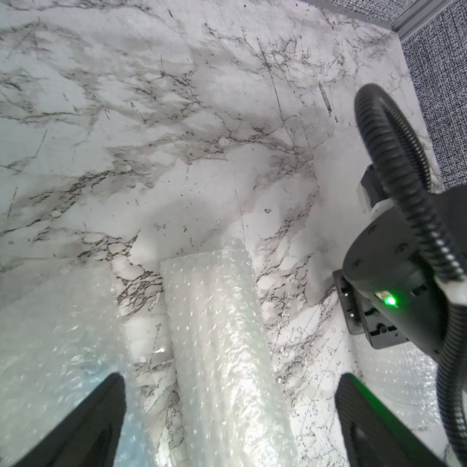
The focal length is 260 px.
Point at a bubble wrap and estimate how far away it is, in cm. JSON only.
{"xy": [235, 414], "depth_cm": 16.4}
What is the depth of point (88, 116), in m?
0.216
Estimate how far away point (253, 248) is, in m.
0.271
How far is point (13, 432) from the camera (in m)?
0.131
